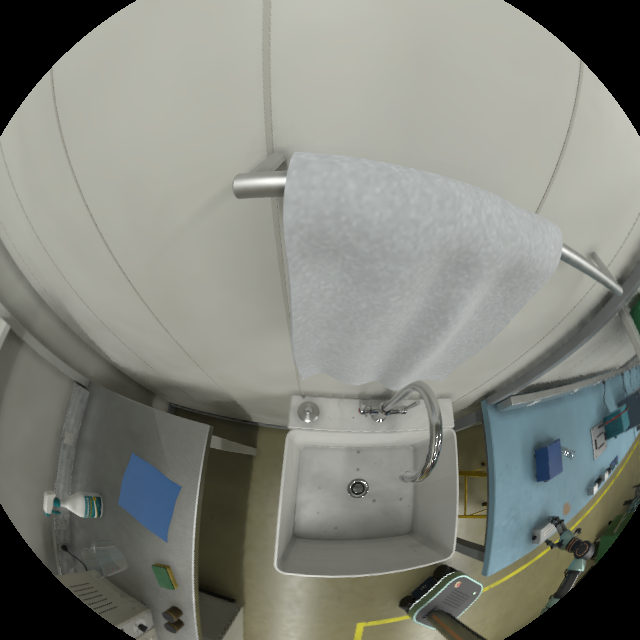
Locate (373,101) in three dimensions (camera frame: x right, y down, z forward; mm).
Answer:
(42, -172, 111)

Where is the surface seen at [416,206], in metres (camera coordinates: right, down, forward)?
(0.049, -0.058, 0.096)

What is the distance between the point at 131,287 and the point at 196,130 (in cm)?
32.2

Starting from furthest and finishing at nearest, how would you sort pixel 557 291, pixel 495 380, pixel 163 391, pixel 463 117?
pixel 163 391, pixel 495 380, pixel 557 291, pixel 463 117

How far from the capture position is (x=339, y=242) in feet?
0.386

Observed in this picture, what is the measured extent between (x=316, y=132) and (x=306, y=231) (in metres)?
0.113

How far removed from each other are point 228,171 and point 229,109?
0.063 m

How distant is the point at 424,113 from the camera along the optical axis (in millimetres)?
111

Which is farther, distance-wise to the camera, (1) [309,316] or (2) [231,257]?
(2) [231,257]

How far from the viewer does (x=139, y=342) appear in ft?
1.653

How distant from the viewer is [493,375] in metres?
0.519

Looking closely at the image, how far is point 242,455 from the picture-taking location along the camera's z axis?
1.233 metres

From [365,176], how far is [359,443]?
87.2 cm

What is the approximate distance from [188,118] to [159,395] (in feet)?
5.276

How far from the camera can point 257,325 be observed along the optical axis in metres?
0.376

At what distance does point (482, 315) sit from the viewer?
0.523ft

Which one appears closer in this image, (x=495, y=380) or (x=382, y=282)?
(x=382, y=282)

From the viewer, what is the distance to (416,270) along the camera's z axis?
121mm

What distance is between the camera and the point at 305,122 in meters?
0.131

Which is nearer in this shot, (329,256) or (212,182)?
(329,256)

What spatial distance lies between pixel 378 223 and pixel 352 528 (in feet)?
3.404

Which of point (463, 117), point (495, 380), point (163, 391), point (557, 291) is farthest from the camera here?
point (163, 391)

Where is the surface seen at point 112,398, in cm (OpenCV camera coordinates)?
(-84.7, 32.0, 58.4)
